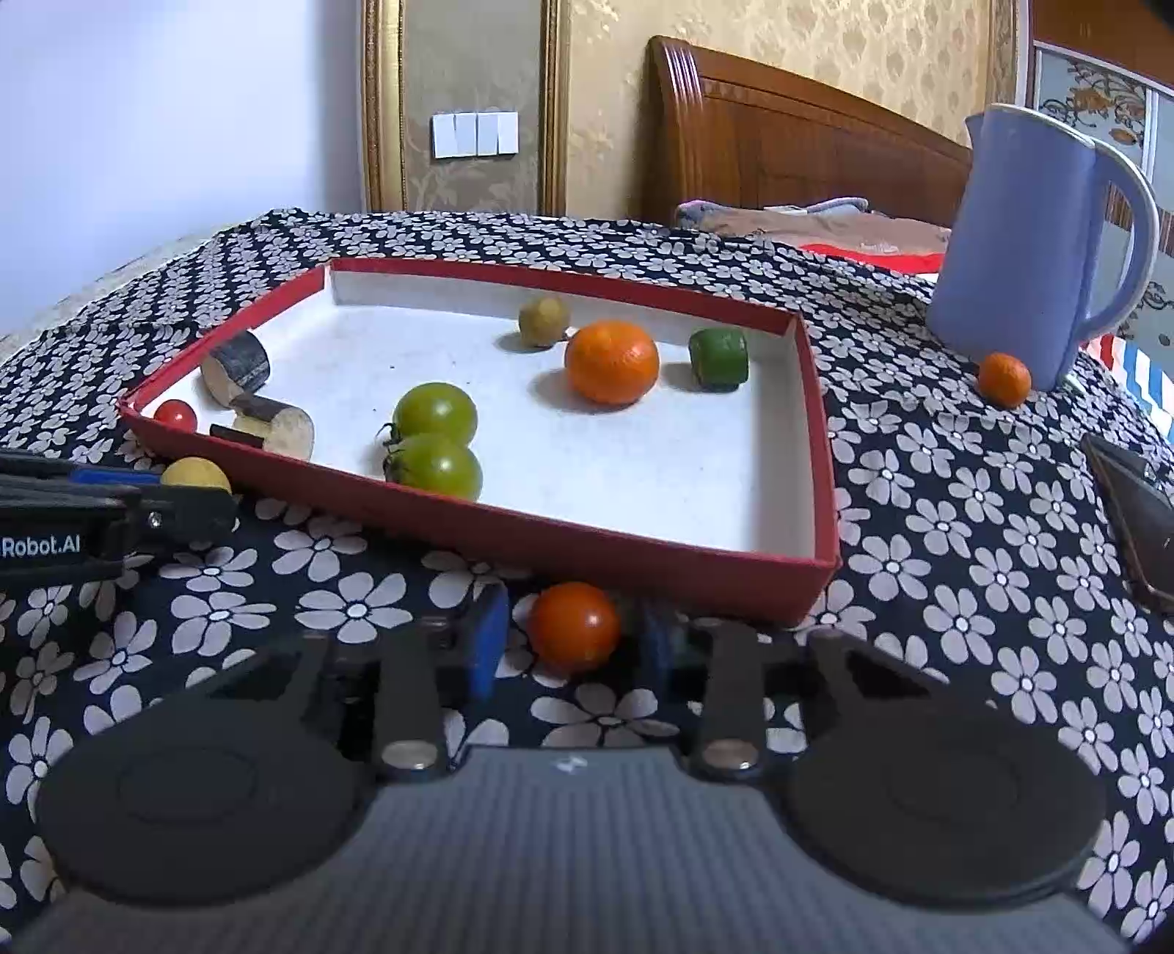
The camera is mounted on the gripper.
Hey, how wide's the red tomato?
Roughly 2.7 cm
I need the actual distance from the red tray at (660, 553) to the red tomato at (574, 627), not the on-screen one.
Roughly 3.2 cm
